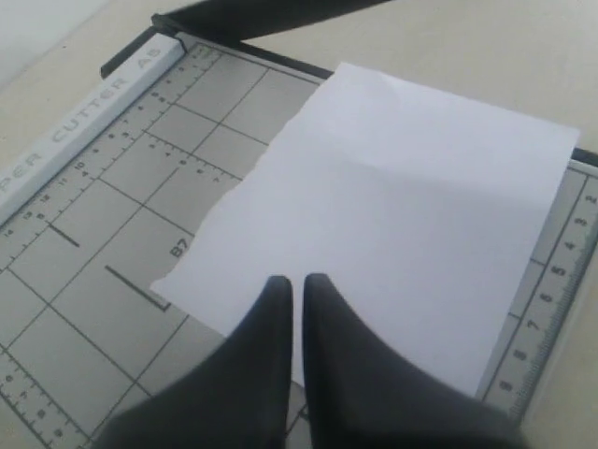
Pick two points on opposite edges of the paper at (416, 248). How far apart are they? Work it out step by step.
Physical size ≈ 10.6 cm
Edge pixels: (243, 180), (517, 288)
Apparent size = √((517 − 243)² + (288 − 180)²) = 295 px
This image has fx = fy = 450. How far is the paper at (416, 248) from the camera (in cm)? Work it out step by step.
Depth = focal length × physical size / apparent size = 450 × 10.6 / 295 = 16.2 cm
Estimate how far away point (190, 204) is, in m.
0.184
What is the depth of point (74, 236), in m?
0.186
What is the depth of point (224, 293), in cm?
15.9
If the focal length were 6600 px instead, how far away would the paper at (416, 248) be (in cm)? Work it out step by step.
Depth = focal length × physical size / apparent size = 6600 × 10.6 / 295 = 237.2 cm
